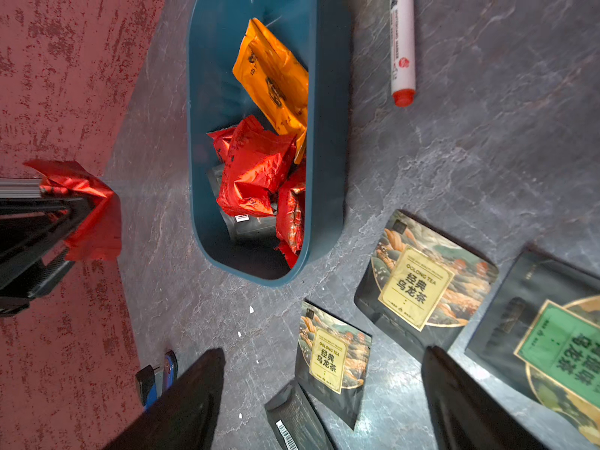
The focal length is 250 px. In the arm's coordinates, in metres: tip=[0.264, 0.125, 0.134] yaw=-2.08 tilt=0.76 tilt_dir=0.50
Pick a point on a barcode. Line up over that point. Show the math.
Barcode: at (280, 425)
Where the gripper would land: (423, 281)
Error right in the picture ~ -0.158 m
Error up in the picture ~ -0.197 m
Picture right, in the arm's axes = (cos(yaw), sin(yaw)) = (cos(-2.08), sin(-2.08)) = (-0.487, -0.873)
Picture up, in the arm's axes = (-sin(yaw), cos(yaw)) = (0.873, -0.487)
Move = error right * picture right + error up * picture up = -0.158 * (-0.487, -0.873) + (-0.197) * (0.873, -0.487) = (-0.095, 0.234) m
Target = tip + move = (0.264, 0.125) + (-0.095, 0.234) = (0.169, 0.359) m
Length of the move = sqrt((-0.095)**2 + 0.234**2) = 0.253 m
Lined up before moving (within 0.02 m)? 0.253 >= 0.02, so no
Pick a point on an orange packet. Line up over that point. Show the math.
Orange packet: at (273, 77)
Where the gripper would land: (423, 281)
Error right in the picture ~ -0.135 m
Error up in the picture ~ 0.163 m
Picture right, in the arm's axes = (cos(yaw), sin(yaw)) = (cos(-2.08), sin(-2.08)) = (-0.487, -0.873)
Picture up, in the arm's axes = (-sin(yaw), cos(yaw)) = (0.873, -0.487)
Move = error right * picture right + error up * picture up = -0.135 * (-0.487, -0.873) + 0.163 * (0.873, -0.487) = (0.208, 0.038) m
Target = tip + move = (0.264, 0.125) + (0.208, 0.038) = (0.472, 0.163) m
Length of the move = sqrt(0.208**2 + 0.038**2) = 0.211 m
Lined up before moving (within 0.02 m)? 0.211 >= 0.02, so no
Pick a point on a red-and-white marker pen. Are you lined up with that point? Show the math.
Red-and-white marker pen: at (405, 21)
Where the gripper would land: (423, 281)
Error right in the picture ~ -0.014 m
Error up in the picture ~ 0.170 m
Picture right, in the arm's axes = (cos(yaw), sin(yaw)) = (cos(-2.08), sin(-2.08)) = (-0.487, -0.873)
Picture up, in the arm's axes = (-sin(yaw), cos(yaw)) = (0.873, -0.487)
Move = error right * picture right + error up * picture up = -0.014 * (-0.487, -0.873) + 0.170 * (0.873, -0.487) = (0.155, -0.071) m
Target = tip + move = (0.264, 0.125) + (0.155, -0.071) = (0.419, 0.054) m
Length of the move = sqrt(0.155**2 + (-0.071)**2) = 0.170 m
Lined up (within 0.02 m)? 0.170 >= 0.02, so no
